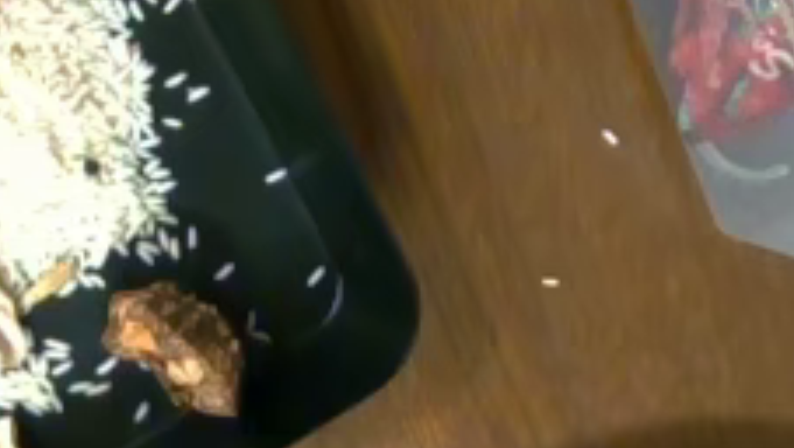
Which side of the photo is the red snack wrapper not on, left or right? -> left
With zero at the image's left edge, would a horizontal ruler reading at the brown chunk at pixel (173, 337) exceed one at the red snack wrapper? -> no
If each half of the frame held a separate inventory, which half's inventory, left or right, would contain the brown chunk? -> left
